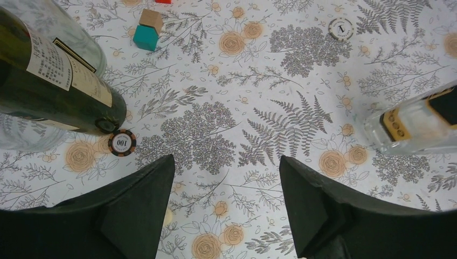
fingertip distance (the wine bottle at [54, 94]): 0.164 m
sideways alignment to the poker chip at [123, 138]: 0.151 m to the left
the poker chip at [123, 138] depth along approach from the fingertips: 0.124 m
